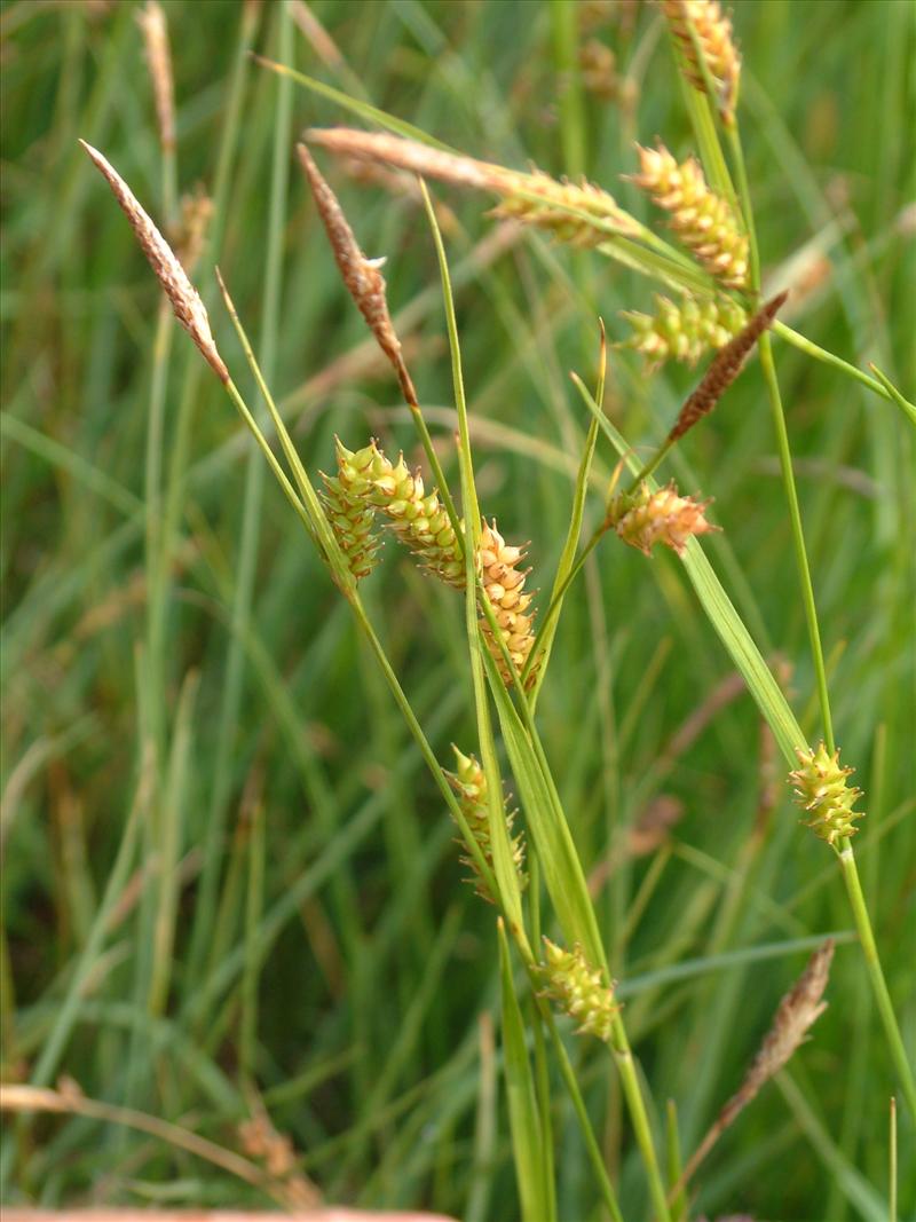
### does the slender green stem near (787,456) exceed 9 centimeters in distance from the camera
Yes.

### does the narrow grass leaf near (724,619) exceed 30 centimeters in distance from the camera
No.

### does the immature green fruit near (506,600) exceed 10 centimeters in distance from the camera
Yes.

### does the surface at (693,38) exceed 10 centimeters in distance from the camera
Yes.

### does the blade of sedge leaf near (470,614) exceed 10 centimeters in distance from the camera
Yes.

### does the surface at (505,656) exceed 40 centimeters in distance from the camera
No.

